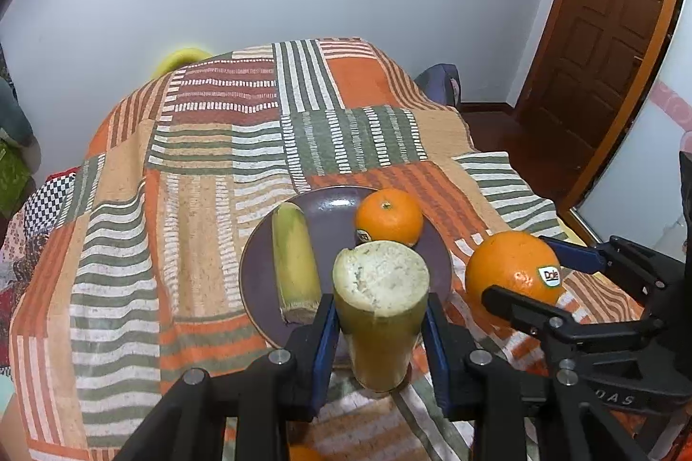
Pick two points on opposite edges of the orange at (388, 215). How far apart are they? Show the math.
True size: about 6.2 cm
Edges: (356, 213), (423, 219)
Size in the image = sqrt((423 - 356)^2 + (219 - 213)^2) = 67 px
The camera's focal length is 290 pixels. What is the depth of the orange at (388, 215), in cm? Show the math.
Distance from the camera = focal length * true size / size in the image = 290 * 6.2 / 67 = 26.8 cm
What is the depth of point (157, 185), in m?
0.257
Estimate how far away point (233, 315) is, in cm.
22.1
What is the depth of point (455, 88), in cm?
133.7
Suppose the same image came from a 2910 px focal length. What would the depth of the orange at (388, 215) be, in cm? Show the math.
Distance from the camera = focal length * true size / size in the image = 2910 * 6.2 / 67 = 269.3 cm
